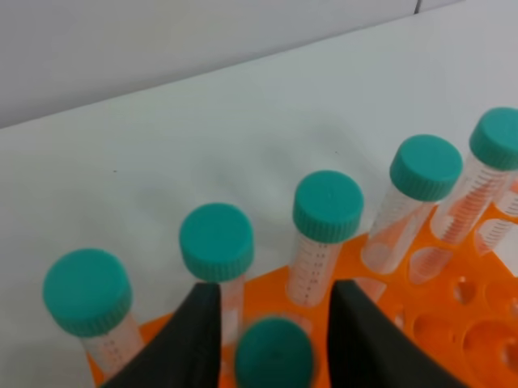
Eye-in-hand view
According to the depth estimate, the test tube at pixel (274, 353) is 10.6 cm from the camera.
